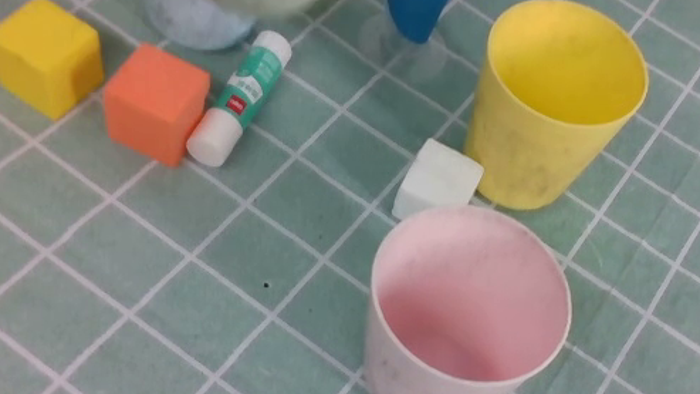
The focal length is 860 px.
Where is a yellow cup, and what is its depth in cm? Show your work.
Location: (562, 96)
Endpoints: (535, 209), (580, 5)
Span in the image = √((580 - 535)² + (209 - 5)²) = 209 px
True span ≈ 10.6 cm
Depth = focal length × true span / span in the image = 860 × 10.6 / 209 = 43.6 cm
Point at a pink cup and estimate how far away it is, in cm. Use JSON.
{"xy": [470, 316], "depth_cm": 39.8}
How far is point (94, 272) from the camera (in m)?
0.400
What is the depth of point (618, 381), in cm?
43.0
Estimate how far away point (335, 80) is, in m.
0.486
